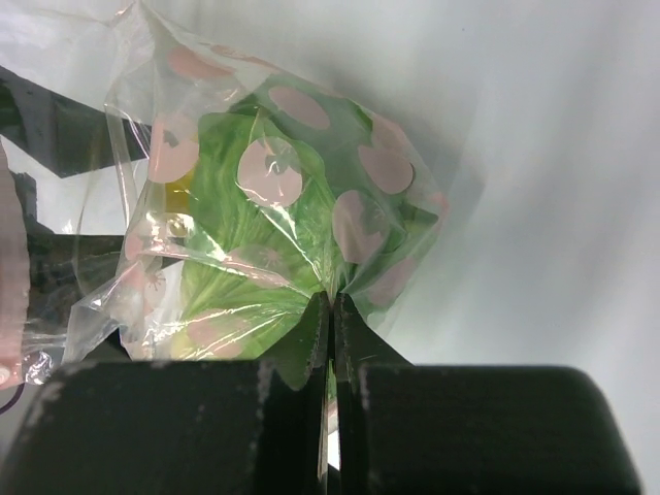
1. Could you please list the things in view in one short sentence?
In view are a black gripper, a clear plastic bag with pink dots, green leafy vegetables, a pale surface, and some dark and pinkish shapes at the left edge.
2. Range to the cabbage @ (263, 242)? Use centimeters.
16.4 cm
3. Which is further off, point (561, 303) or point (635, 43)?
point (561, 303)
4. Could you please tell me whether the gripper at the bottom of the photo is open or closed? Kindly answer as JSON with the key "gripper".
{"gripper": "closed"}
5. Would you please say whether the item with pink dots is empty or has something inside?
It has something inside.
